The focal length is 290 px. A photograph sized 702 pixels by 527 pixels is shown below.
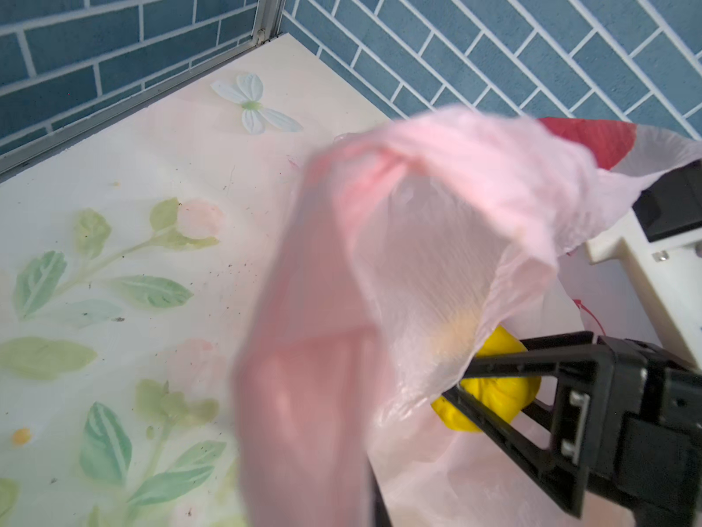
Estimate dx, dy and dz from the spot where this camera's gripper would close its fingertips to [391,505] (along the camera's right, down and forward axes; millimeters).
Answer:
(36, 131, 143)

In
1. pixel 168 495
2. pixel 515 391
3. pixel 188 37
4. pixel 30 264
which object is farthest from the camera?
pixel 188 37

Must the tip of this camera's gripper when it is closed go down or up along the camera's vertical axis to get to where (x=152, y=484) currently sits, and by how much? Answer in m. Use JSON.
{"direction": "down", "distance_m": 0.074}

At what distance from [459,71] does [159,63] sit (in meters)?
0.46

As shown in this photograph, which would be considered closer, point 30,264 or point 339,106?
point 30,264

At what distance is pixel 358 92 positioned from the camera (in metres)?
0.57

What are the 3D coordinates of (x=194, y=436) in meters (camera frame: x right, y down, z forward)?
(-0.111, 0.115, 0.200)

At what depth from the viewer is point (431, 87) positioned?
1.832ft

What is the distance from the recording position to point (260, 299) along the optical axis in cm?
25.8

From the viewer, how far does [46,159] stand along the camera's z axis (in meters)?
0.25

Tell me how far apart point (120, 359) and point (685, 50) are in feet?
2.42

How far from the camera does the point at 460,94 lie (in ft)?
1.80

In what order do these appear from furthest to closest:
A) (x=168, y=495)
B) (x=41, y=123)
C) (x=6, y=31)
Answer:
(x=41, y=123), (x=6, y=31), (x=168, y=495)

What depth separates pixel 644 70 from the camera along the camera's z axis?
17.91 inches

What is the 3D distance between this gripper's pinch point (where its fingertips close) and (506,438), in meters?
0.09

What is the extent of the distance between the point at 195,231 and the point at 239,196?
0.207 ft

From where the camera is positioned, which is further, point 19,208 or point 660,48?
point 660,48

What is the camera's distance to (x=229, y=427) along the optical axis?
8.36 inches

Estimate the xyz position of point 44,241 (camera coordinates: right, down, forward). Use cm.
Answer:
(-22.7, -1.5, 21.9)

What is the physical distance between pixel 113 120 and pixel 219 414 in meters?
0.28

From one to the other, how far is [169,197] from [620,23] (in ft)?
2.02

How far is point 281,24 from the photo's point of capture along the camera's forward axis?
57.7cm

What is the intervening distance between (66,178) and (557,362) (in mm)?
364

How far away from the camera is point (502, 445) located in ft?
0.43

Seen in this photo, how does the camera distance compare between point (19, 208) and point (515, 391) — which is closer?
point (515, 391)

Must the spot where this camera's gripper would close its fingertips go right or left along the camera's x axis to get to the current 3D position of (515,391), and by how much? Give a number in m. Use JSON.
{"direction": "right", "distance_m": 0.084}

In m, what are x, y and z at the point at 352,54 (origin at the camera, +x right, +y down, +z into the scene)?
(0.002, -0.354, 0.568)
